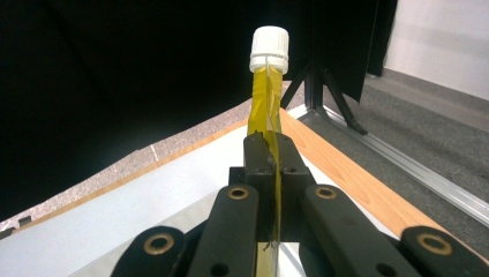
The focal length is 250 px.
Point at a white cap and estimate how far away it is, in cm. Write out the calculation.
Location: (270, 37)
Edges: (252, 48), (287, 50)
Size in the image = √((287 − 252)² + (50 − 48)²) = 35 px
Real size ≈ 1.8 cm
Depth = focal length × real size ÷ size in the image = 250 × 1.8 ÷ 35 = 12.9 cm
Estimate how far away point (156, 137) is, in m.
1.304
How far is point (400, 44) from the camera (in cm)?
147.7
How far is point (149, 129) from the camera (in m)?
1.260
